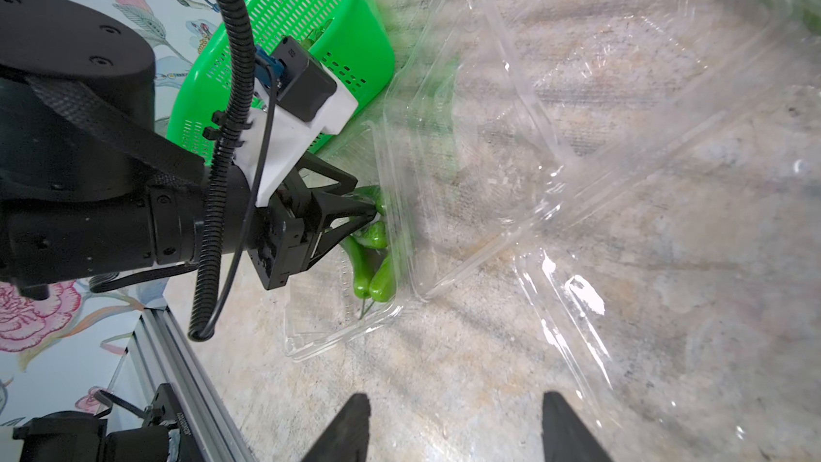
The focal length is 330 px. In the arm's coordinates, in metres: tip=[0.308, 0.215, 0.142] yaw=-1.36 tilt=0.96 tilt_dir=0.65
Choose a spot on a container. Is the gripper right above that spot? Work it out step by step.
Container: at (724, 280)
Spot straight below the gripper: (566, 393)
Gap right in the picture: about 0.089 m
Gap up in the picture: about 0.055 m
Picture right, in the arm's axes = (cos(yaw), sin(yaw)) = (cos(-1.36), sin(-1.36)) = (0.209, -0.978)
Picture up, in the arm's axes = (-sin(yaw), cos(yaw)) = (0.978, 0.209)
Move = gap right * picture right + gap up * picture up = 0.089 * (0.209, -0.978) + 0.055 * (0.978, 0.209) = (0.072, -0.076) m
Goal = tip + move = (0.308, 0.215) + (0.072, -0.076) = (0.380, 0.139) m
Length of the move = sqrt(0.072^2 + (-0.076)^2) = 0.105 m
Lined up (within 0.02 m)? 0.105 >= 0.02, so no
